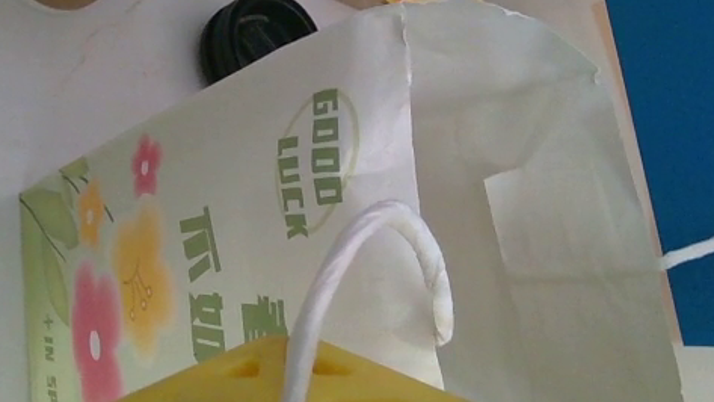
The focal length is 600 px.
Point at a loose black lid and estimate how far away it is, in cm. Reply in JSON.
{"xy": [252, 27], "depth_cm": 42.7}
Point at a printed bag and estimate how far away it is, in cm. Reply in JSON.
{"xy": [246, 194], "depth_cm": 16.5}
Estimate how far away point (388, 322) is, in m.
0.124
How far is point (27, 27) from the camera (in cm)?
34.8
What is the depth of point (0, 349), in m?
0.301
